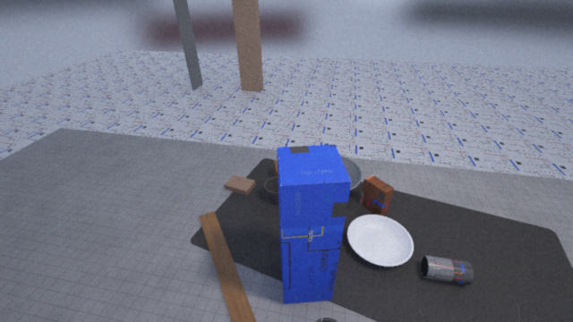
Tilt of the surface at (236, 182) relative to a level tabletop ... 1 degree
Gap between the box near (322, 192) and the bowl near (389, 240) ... 0.048 m
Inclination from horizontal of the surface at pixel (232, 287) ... 0 degrees
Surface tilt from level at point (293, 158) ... 0 degrees
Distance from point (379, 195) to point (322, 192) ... 0.268 m
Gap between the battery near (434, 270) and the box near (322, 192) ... 0.146 m
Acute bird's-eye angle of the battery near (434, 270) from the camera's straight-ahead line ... 78 degrees
